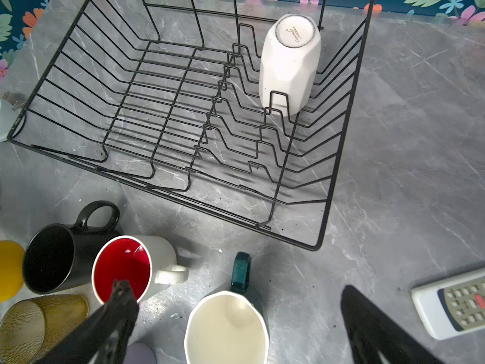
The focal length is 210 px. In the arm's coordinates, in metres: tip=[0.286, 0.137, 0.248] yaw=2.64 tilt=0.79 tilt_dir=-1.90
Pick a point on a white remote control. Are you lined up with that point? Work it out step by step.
White remote control: at (468, 300)
Going straight down, the gripper lands at: (261, 262)
Offset right in the image ≈ 0.251 m
Offset up in the image ≈ -0.042 m
Image right, in the arm's axes = (cos(yaw), sin(yaw)) = (cos(2.64), sin(2.64)) = (-0.877, 0.481)
Image up, in the arm's axes = (-sin(yaw), cos(yaw)) = (-0.481, -0.877)
Move = offset right · image right + offset up · image up = 0.251 · (-0.877, 0.481) + (-0.042) · (-0.481, -0.877) = (-0.200, 0.158) m
Target = tip + move = (0.286, 0.137) + (-0.200, 0.158) = (0.086, 0.295) m
Length of the move = √((-0.200)² + 0.158²) = 0.255 m
Lined up (within 0.02 m)? 0.255 ≥ 0.02, so no
